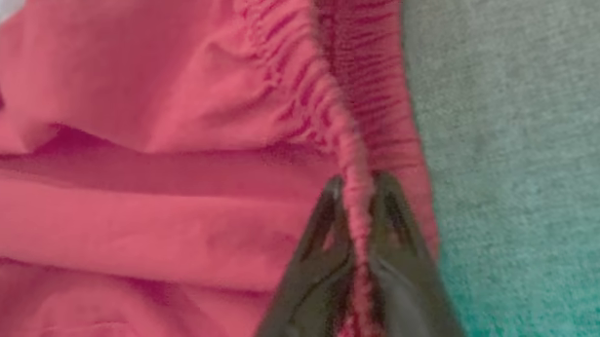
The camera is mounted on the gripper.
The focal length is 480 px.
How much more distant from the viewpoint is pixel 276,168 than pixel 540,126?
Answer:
~3.0cm
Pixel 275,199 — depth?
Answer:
~12.3cm
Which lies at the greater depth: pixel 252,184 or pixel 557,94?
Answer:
pixel 252,184
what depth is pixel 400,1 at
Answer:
~12.1cm
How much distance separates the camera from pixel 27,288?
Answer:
~15.7cm
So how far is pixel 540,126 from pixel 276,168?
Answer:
~6.5cm
